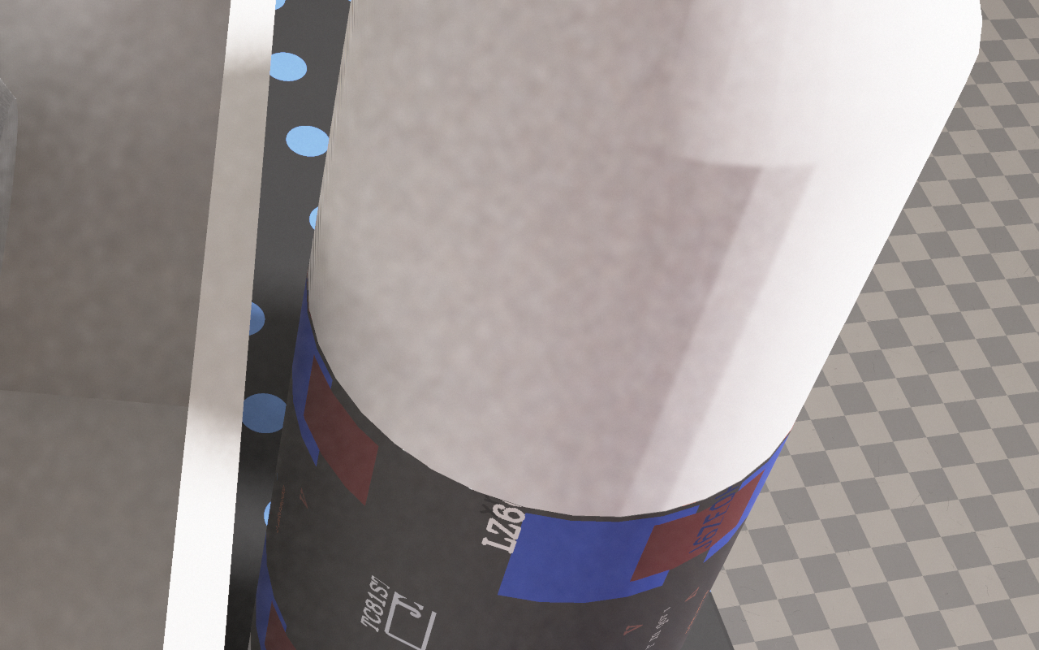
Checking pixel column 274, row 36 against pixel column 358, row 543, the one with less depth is pixel column 358, row 543.
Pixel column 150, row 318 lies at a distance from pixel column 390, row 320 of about 18.9 centimetres.
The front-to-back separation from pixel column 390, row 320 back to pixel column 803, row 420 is 124.5 centimetres.
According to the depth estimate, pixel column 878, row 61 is 22.8 centimetres from the camera.
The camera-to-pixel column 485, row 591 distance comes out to 30.0 centimetres.
